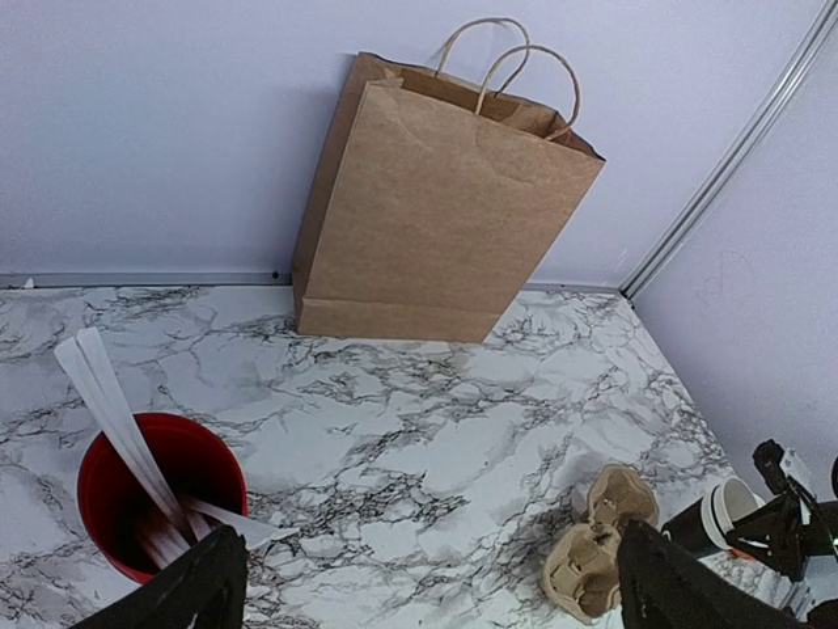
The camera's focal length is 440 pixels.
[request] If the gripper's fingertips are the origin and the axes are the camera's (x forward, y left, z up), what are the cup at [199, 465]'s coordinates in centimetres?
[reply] (18.0, 16.1, -4.7)
